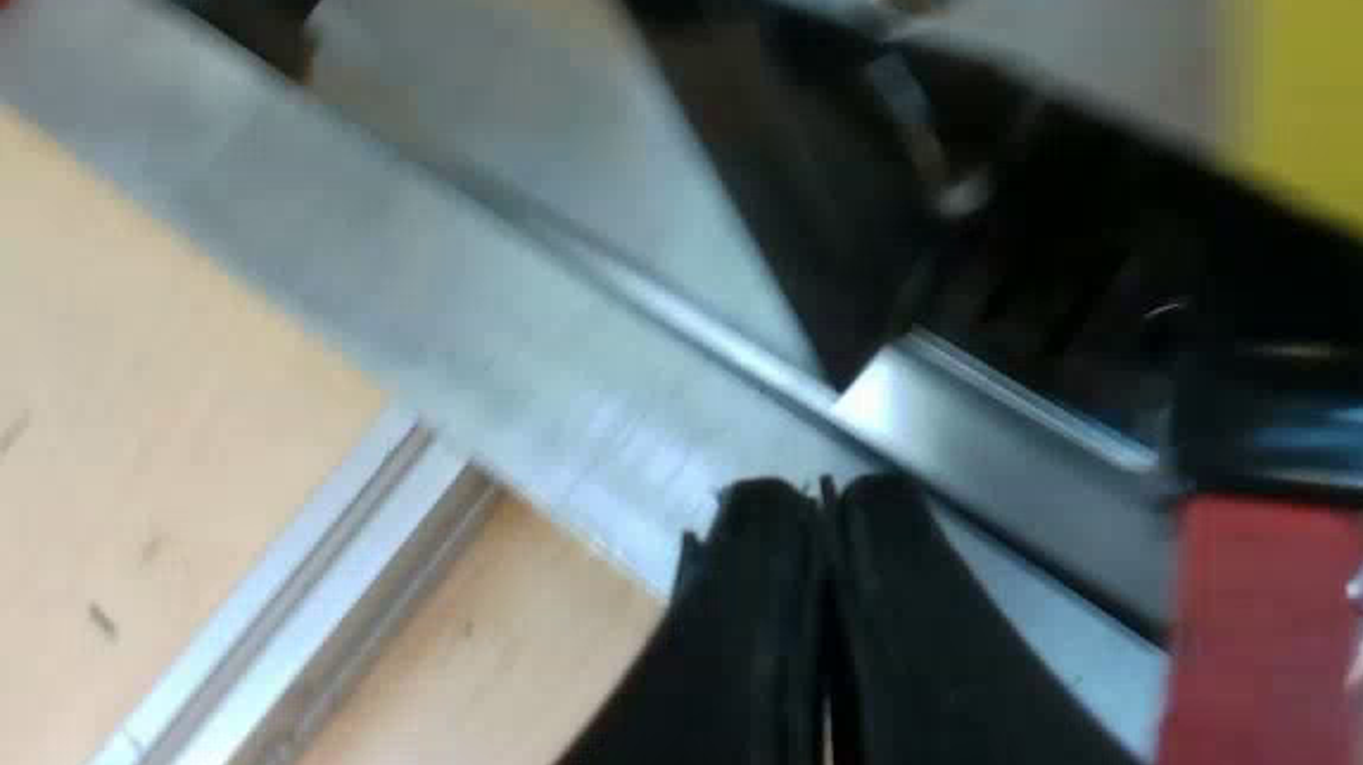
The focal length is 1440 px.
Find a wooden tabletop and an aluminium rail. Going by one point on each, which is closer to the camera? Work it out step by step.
Wooden tabletop: pixel (143, 428), depth ≈ 40.1 cm
Aluminium rail: pixel (286, 642), depth ≈ 34.1 cm
Compare the depths: 34.1 < 40.1
Closer to the camera: aluminium rail
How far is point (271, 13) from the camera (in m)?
0.397
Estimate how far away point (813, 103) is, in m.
0.252
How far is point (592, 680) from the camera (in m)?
0.351
